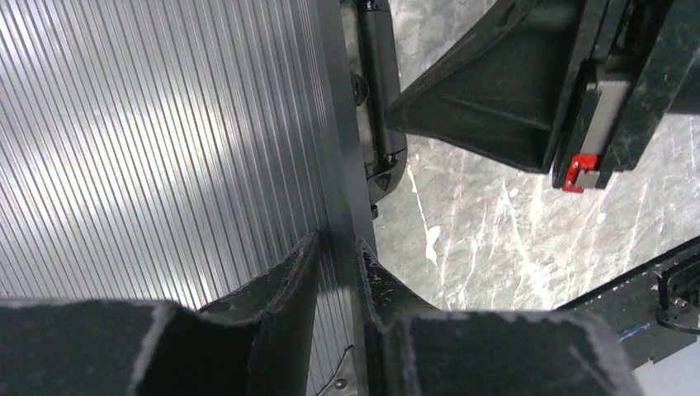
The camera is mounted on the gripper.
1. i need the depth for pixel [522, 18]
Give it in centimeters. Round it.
Around 11 centimeters.
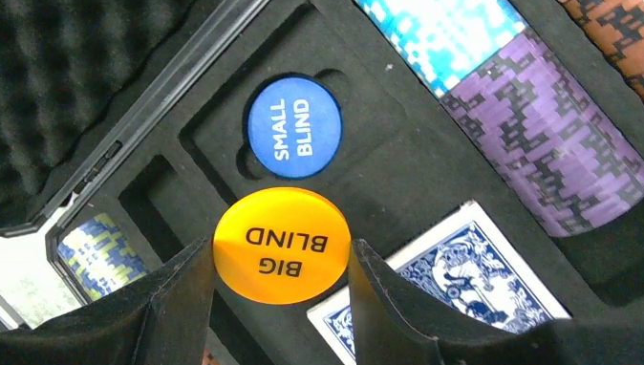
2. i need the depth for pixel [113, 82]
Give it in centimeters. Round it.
Around 20 centimeters.
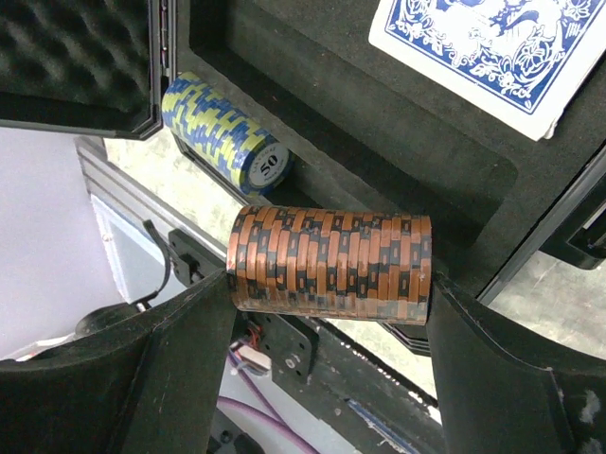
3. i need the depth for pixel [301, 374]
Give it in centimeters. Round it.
Around 38 centimeters.
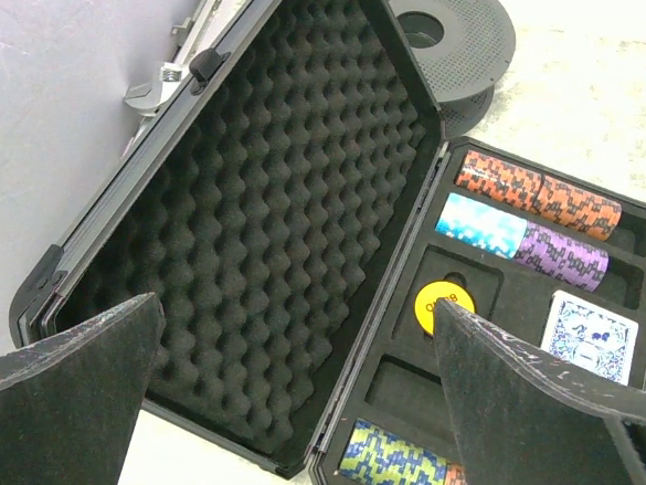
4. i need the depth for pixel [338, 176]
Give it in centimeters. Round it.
Around 37 centimeters.
